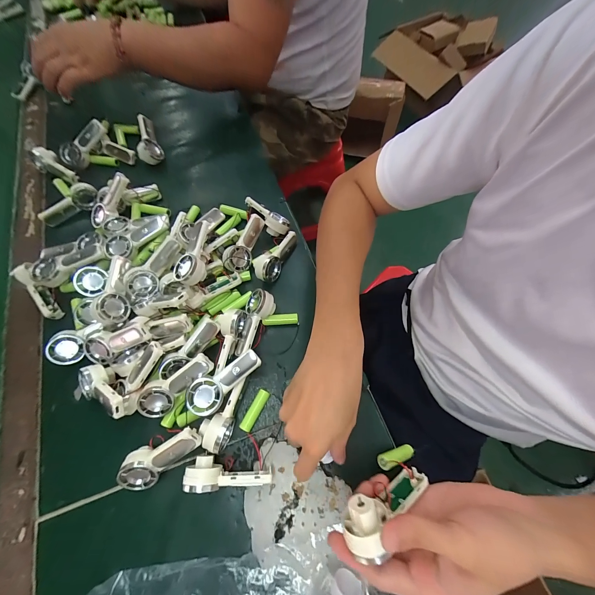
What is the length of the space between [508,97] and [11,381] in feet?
1.97

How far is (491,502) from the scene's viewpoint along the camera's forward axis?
0.21 m

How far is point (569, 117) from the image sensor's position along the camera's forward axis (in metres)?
0.17

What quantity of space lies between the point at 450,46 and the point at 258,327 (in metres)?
1.55

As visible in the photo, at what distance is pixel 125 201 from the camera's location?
436mm

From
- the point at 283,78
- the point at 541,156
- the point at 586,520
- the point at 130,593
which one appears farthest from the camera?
the point at 283,78

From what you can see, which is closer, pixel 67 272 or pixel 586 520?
pixel 586 520

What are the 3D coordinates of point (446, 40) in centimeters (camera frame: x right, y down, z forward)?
(63.4, -109.2, 111.7)

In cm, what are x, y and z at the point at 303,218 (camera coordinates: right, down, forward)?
(3.2, -39.8, 133.4)

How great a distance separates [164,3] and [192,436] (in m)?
1.04

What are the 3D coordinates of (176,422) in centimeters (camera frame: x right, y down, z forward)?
(-14.3, 14.8, 31.2)

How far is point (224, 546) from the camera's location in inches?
10.78

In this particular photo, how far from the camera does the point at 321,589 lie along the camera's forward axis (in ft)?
0.85

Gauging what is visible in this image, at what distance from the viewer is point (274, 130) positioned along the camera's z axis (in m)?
0.69

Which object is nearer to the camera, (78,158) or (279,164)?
(78,158)

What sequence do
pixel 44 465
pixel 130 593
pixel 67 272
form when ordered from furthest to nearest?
pixel 67 272 → pixel 44 465 → pixel 130 593

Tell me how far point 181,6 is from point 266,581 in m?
1.16

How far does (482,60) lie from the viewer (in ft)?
3.83

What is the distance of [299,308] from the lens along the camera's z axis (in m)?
0.40

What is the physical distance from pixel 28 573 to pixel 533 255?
0.57 m

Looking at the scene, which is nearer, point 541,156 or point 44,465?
point 541,156

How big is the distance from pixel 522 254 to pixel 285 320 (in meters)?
0.26

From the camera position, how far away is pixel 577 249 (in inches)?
7.62
